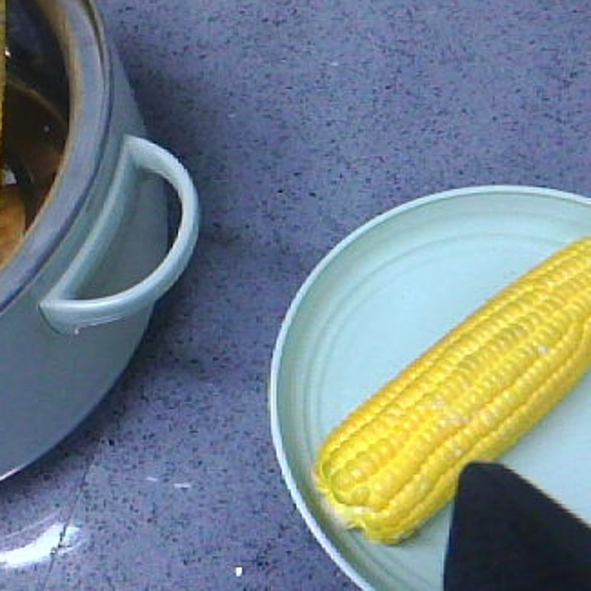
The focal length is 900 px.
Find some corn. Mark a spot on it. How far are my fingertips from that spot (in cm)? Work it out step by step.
Where the fingertips would meet: at (185, 526), depth ~ 12.0 cm
Corn: at (500, 370), depth ~ 34.0 cm
Ahead = object depth - fingertip depth = 34.0 - 12.0 = 22.0 cm
Right of the fingertips ~ 11.8 cm
Down from the fingertips ~ -0.4 cm
Distance = sqrt(ahead**2 + right**2 + down**2) = sqrt(22.0**2 + 11.8**2 + (-0.4)**2) = 25.0 cm
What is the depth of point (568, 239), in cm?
39.9
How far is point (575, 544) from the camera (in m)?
0.096
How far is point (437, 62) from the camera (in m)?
0.475
